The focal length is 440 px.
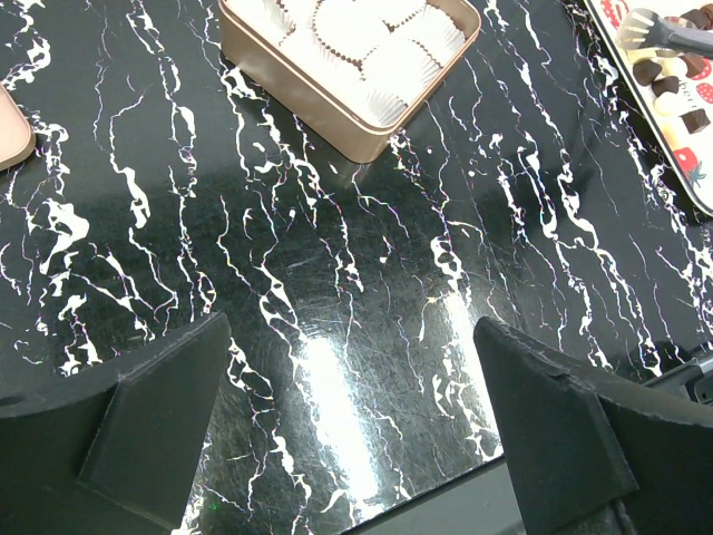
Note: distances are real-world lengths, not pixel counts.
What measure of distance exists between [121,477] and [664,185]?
1.991 feet

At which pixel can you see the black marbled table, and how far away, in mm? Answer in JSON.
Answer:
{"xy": [334, 279], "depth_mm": 376}

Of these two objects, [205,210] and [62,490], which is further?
[205,210]

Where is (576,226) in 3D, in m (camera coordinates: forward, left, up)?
(0.460, -0.232, 0.048)

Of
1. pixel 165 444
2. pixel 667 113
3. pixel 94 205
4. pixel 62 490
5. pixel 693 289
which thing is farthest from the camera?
pixel 667 113

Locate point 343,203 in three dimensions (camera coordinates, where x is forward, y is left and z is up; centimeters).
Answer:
(39.5, 1.3, 6.2)

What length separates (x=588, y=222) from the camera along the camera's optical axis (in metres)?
0.47

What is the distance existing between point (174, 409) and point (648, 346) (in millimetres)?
492

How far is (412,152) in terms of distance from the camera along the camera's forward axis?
42.7cm

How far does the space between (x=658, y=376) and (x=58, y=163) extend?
590 mm

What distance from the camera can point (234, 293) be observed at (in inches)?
13.83

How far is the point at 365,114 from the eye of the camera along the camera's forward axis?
0.40 m

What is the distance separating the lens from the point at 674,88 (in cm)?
52.8

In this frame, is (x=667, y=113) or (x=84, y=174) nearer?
(x=84, y=174)

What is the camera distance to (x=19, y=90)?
344mm

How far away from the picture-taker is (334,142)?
15.53 inches

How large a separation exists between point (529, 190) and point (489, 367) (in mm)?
362

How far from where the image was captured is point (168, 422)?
10.2 cm
